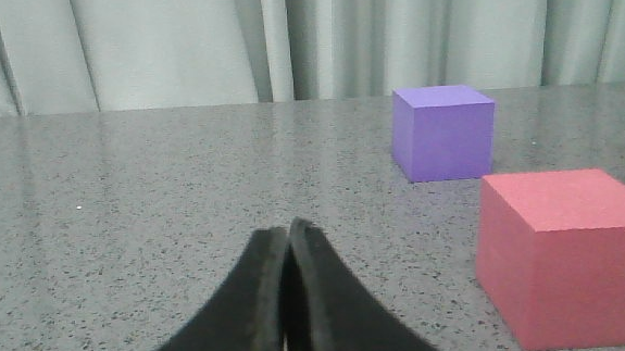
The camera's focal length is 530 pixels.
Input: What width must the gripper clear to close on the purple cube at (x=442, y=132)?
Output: about 0.081m
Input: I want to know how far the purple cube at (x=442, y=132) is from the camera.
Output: about 0.395m
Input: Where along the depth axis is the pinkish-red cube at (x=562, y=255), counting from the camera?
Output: about 0.217m
